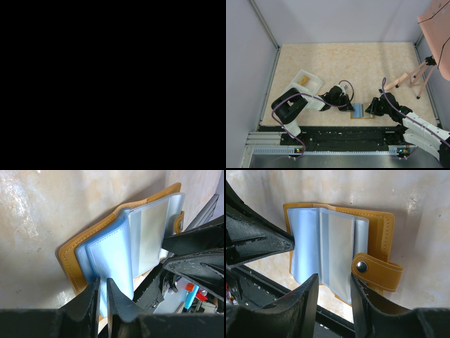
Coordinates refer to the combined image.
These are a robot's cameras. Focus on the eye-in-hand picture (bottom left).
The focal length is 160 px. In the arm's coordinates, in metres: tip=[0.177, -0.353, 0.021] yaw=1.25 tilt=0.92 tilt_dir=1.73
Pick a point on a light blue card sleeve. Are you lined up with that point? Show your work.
Light blue card sleeve: pixel (111, 257)
Where the gripper would land, going straight down: (93, 277)
Error right in the image ≈ 0.008 m
Error up in the image ≈ 0.024 m
Image right, in the arm's axes = (cos(yaw), sin(yaw)) = (cos(1.25), sin(1.25)) = (0.315, 0.949)
Image up, in the arm's axes = (-sin(yaw), cos(yaw)) = (-0.949, 0.315)
Move = error right * image right + error up * image up = 0.008 * (0.315, 0.949) + 0.024 * (-0.949, 0.315) = (-0.020, 0.015) m
Target = tip + move = (0.177, -0.353) + (-0.020, 0.015) = (0.157, -0.338) m
Distance to move = sqrt((-0.020)^2 + 0.015^2) = 0.025 m
Lined up (within 0.02 m)? 0.025 >= 0.02, so no
